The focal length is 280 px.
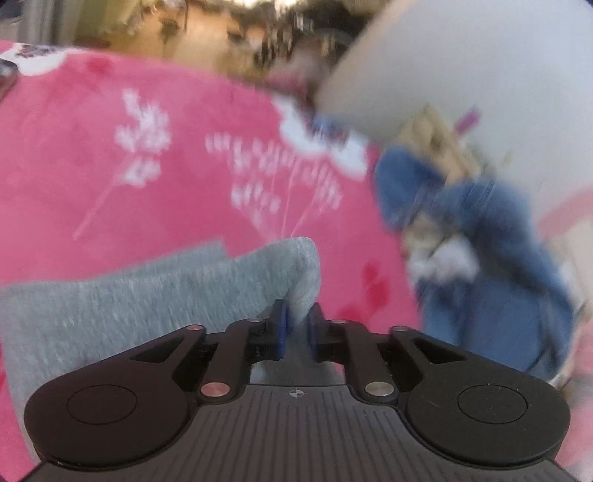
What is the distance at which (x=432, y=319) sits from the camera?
383 mm

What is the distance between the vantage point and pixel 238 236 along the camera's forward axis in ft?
0.94

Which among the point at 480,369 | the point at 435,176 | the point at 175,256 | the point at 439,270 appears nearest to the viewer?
the point at 480,369

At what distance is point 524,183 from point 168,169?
1.47 m

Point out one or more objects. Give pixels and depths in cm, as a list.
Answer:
- pink floral blanket (111,178): 23.4 cm
- blue clothes (493,237): 38.0 cm
- grey garment (156,297): 15.6 cm

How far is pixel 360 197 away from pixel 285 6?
66.75 inches

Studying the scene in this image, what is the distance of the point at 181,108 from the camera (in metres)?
0.33

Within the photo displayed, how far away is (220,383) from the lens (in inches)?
2.49

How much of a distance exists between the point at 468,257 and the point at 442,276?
0.06 metres

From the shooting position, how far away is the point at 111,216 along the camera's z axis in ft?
0.72

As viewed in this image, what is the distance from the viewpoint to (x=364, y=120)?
1.37 meters

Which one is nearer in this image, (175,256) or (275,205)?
(175,256)

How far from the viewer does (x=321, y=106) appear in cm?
144.2

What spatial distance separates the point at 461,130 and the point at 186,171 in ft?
4.13

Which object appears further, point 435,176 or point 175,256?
point 435,176

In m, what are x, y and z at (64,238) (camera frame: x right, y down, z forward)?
(-0.208, -0.004, 0.183)

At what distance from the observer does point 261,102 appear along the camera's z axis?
42.9 centimetres

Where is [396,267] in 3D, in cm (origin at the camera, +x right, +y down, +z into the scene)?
(15.4, 3.7, 41.4)
